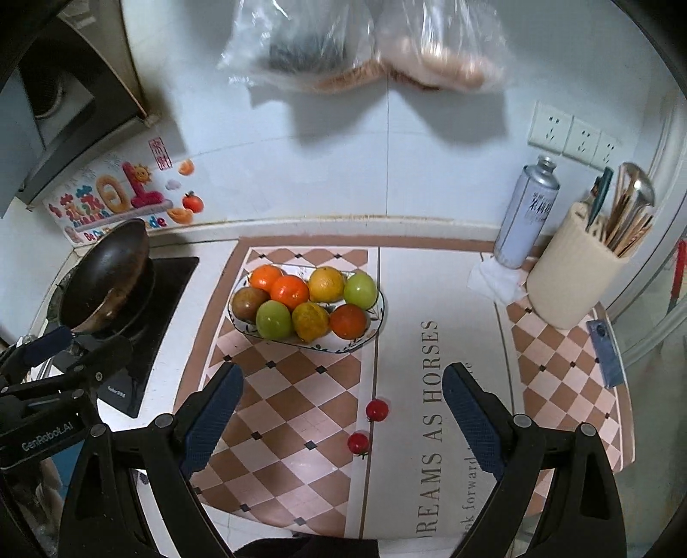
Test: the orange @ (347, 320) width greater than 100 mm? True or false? false
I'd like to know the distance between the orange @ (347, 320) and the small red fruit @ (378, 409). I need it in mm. 136 mm
